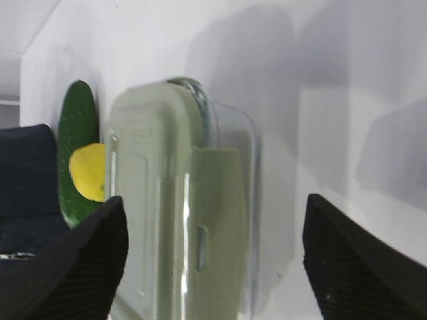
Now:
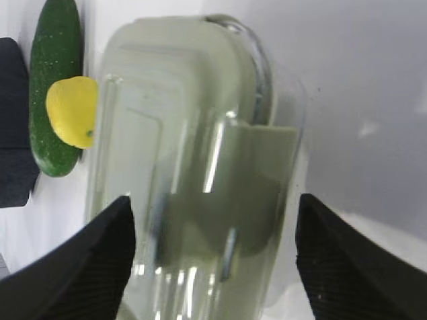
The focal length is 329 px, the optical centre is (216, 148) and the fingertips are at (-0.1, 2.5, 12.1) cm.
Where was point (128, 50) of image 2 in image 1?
[122, 111]
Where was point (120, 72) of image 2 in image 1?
[119, 128]
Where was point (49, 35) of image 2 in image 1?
[70, 115]
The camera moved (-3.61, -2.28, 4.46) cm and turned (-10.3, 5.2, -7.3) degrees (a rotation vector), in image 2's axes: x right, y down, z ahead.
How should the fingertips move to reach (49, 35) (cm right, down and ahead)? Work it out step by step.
In image 1: (70, 115)
Lens distortion: small
Without the rotation = (70, 115) rotated by (10.3, -5.2, 7.3) degrees = (36, 28)
Disparity in x = 36 − 49 = -13 px
Pixels from centre = 36 − 216 = -180 px
Depth = (focal length × move right − pixels from centre × move ahead) / disparity = (329 × (-3.61) − (-180) × 4.46) / (-13) = (-1187.69 − (-802.8)) / (-13) = -384.89 / (-13) = 29.6 cm
Right of the camera ≈ -14.9 cm
Down from the camera ≈ -10.0 cm
From the fingertips = (right, down, depth) − fingertips = (-14.9, -10.0, 29.6) − (-0.1, 2.5, 12.1) = (-14.8, -12.5, 17.5) cm
If I closed now, would that point be between the fingertips? no
